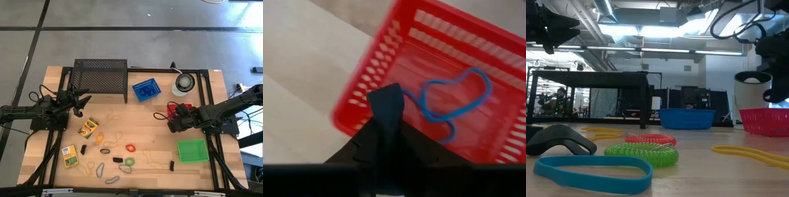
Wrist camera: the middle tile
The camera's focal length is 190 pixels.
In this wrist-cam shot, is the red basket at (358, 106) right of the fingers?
No
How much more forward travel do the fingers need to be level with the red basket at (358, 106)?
44 millimeters
